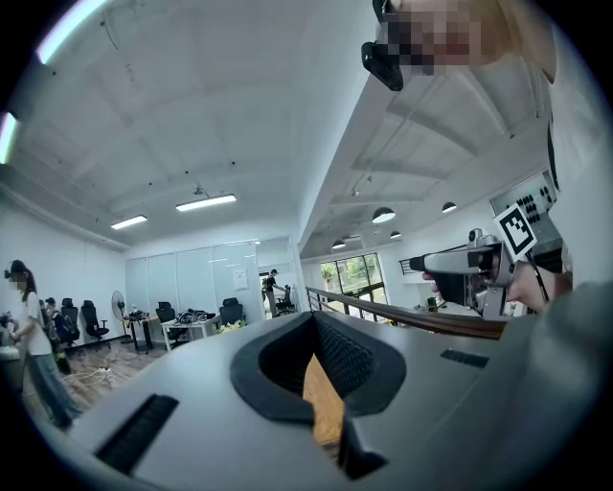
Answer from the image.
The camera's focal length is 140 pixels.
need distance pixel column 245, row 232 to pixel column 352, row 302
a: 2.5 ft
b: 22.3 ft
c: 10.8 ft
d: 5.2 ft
c
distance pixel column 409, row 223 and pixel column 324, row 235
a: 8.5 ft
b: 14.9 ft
b
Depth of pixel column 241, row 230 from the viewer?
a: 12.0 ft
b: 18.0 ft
a
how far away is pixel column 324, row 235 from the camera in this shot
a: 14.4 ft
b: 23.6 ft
b
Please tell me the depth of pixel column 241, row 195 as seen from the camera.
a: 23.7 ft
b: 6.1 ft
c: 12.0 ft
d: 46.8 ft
c
